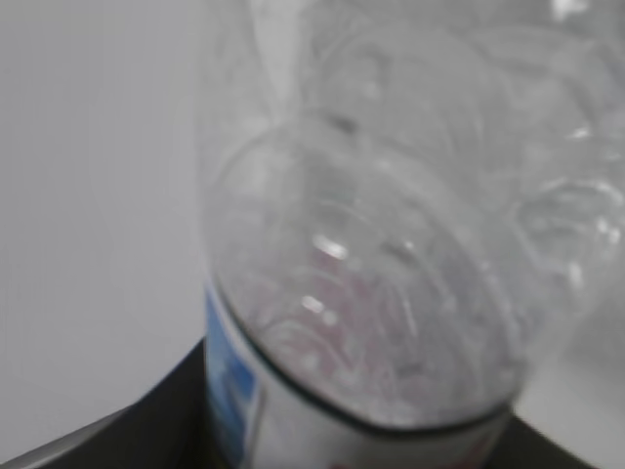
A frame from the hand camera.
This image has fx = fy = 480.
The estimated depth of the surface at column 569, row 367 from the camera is 0.212 m.
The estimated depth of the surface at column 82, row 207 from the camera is 0.285 m.
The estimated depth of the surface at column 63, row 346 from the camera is 0.280 m.
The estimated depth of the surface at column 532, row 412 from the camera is 0.235 m.
